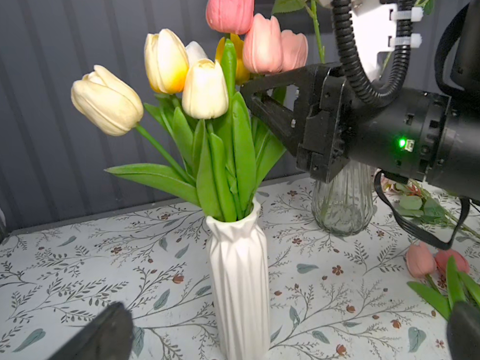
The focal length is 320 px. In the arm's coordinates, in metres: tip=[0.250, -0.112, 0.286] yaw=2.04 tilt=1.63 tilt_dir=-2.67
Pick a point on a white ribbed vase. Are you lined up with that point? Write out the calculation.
White ribbed vase: pixel (238, 284)
Where the gripper would land if lowered straight down: below the picture
Error right in the picture ≈ -0.052 m
Error up in the picture ≈ 0.159 m
Picture right, in the arm's axes = (cos(yaw), sin(yaw)) = (cos(2.04), sin(2.04)) = (-0.452, 0.892)
Picture up, in the arm's axes = (-sin(yaw), cos(yaw)) = (-0.892, -0.452)
Move = error right × picture right + error up × picture up = -0.052 × (-0.452, 0.892) + 0.159 × (-0.892, -0.452) = (-0.118, -0.118) m
Target = tip + move = (0.250, -0.112) + (-0.118, -0.118) = (0.132, -0.230) m
Length of the move = √((-0.118)² + (-0.118)²) = 0.167 m
Lined up (within 0.02 m)? 0.167 ≥ 0.02, so no
